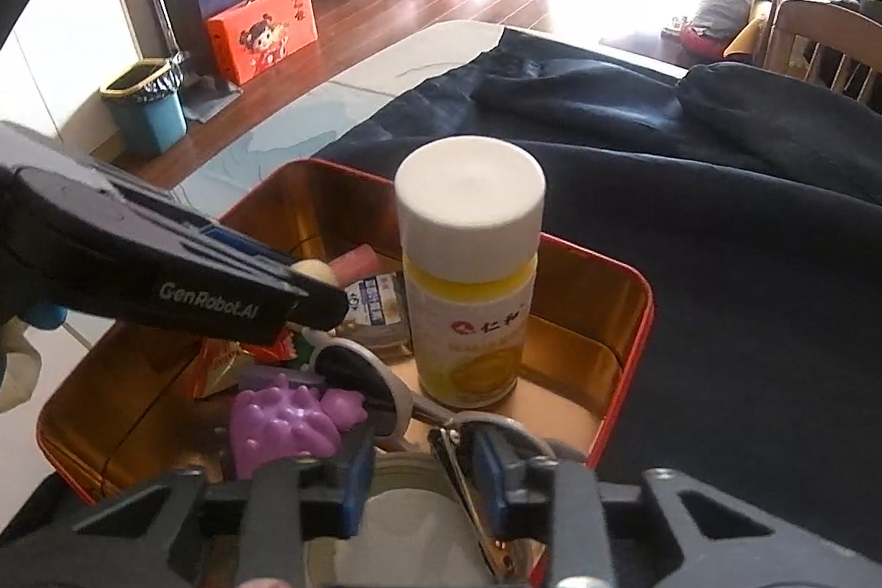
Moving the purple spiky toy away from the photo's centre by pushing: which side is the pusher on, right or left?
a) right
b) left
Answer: a
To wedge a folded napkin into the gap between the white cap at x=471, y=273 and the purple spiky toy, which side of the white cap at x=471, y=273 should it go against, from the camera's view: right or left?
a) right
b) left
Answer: b
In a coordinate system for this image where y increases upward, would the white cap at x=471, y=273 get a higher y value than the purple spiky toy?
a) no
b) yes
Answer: b
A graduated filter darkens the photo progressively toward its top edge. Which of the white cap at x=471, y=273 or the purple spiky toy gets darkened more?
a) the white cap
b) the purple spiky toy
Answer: a
